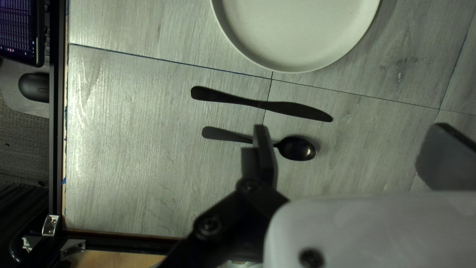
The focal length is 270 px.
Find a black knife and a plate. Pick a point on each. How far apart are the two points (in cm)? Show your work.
Black knife: pixel (202, 93), depth ≈ 41.9 cm
Plate: pixel (293, 35), depth ≈ 40.9 cm
Offset in the image plane ≈ 16.5 cm
Depth offset = 41.9 - 40.9 = 1.0 cm
Straight-line distance = sqrt(offset in the image plane^2 + depth offset^2) = sqrt(16.5^2 + 1.0^2) = 16.5 cm
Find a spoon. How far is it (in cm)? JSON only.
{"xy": [296, 149], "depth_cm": 45.7}
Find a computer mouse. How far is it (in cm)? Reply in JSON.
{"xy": [33, 82], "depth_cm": 82.7}
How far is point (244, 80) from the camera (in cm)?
42.2
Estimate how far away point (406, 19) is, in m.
0.422
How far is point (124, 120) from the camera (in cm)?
41.9
